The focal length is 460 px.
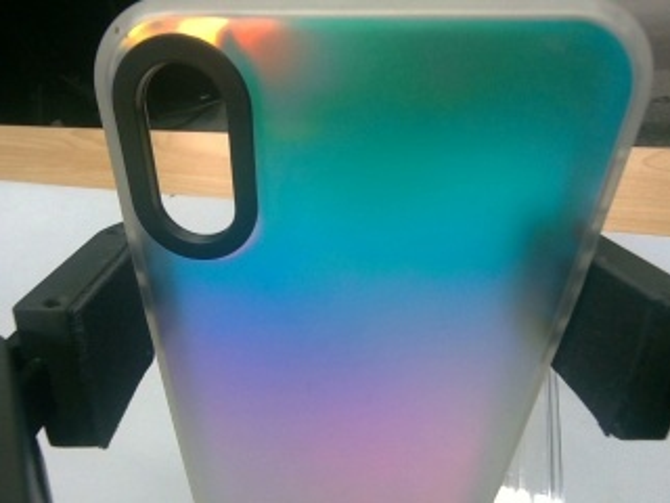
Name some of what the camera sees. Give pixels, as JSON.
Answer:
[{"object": "iridescent phone case", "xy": [388, 273]}]

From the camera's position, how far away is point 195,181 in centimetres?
39.4

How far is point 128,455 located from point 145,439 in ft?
0.037

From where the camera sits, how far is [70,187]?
0.386m

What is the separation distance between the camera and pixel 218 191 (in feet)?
1.255

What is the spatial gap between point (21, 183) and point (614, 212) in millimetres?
486

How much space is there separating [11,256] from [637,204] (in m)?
0.461

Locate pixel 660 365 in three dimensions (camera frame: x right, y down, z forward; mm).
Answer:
(52, 18, 75)

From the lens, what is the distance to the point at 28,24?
1.233 m

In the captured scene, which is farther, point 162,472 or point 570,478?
point 162,472

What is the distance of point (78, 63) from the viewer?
4.387 feet

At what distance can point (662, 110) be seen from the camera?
1286mm

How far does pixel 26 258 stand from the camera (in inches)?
13.31

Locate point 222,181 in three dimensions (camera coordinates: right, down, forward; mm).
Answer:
(-97, -61, 389)

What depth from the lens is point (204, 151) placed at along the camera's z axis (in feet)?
1.372

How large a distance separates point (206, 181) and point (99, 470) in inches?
9.46
